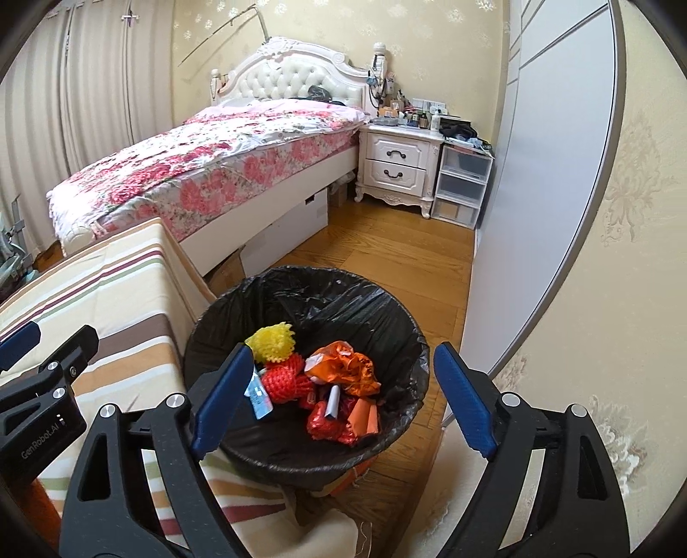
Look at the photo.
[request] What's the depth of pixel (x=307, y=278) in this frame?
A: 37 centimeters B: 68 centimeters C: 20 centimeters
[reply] A
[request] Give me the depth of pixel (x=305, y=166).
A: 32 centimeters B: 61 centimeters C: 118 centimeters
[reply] C
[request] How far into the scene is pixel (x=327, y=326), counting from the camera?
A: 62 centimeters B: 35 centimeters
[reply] B
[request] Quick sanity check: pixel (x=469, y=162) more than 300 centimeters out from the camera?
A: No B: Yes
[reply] A
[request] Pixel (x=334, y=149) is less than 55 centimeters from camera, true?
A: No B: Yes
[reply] A
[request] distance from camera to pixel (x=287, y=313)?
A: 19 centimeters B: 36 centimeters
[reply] B
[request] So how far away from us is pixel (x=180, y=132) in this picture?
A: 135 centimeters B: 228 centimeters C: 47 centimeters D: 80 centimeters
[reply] A
